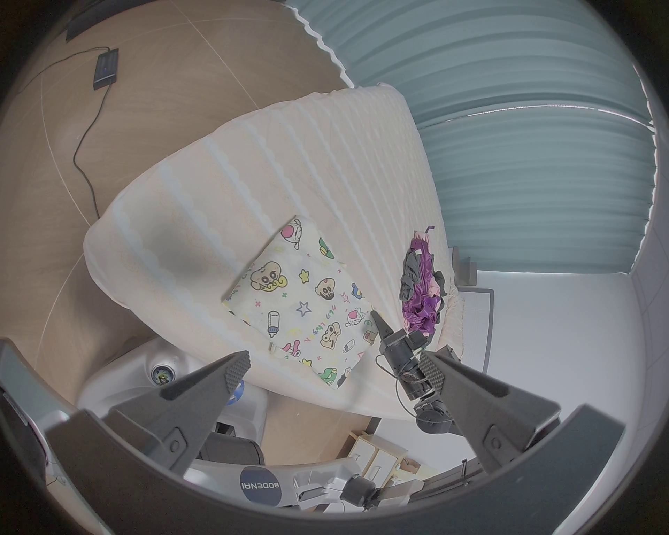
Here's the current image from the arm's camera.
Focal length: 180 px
**what is distance of the point at (482,197) to the camera
[meters] Roughly is fine. Return JSON.**
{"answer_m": 1.26}

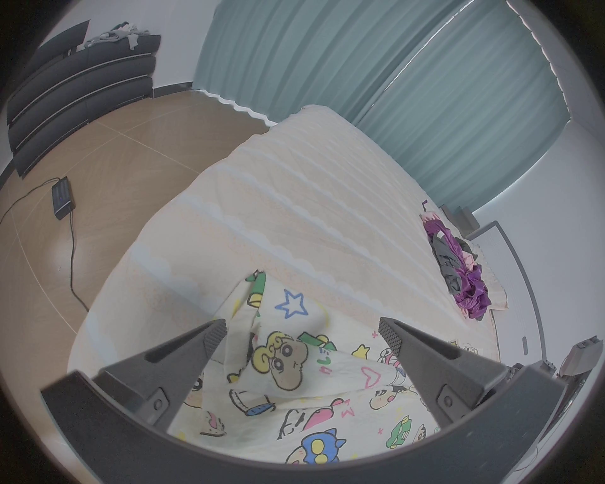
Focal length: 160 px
**what is distance of the point at (197,354) to the camera
[meters] Roughly is fine. Return JSON.**
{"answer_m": 0.06}

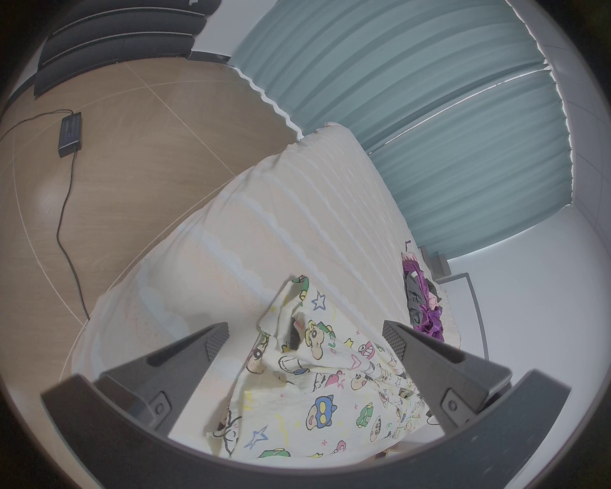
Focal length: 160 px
**what is distance of the point at (289,266) to the camera
[meters] Roughly is fine. Return JSON.**
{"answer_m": 0.20}

